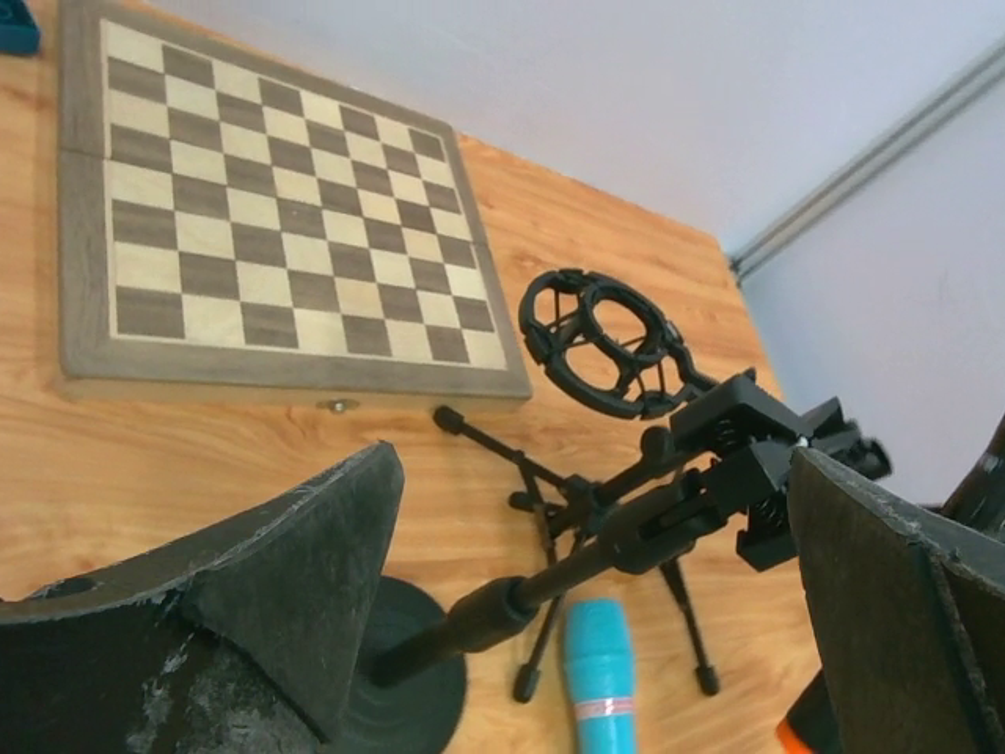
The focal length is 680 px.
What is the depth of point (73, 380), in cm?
32.7
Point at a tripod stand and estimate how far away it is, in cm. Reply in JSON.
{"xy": [592, 498], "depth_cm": 43.6}
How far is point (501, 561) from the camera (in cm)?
45.6
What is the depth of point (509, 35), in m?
0.600
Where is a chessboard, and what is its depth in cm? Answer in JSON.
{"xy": [278, 255], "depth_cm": 43.2}
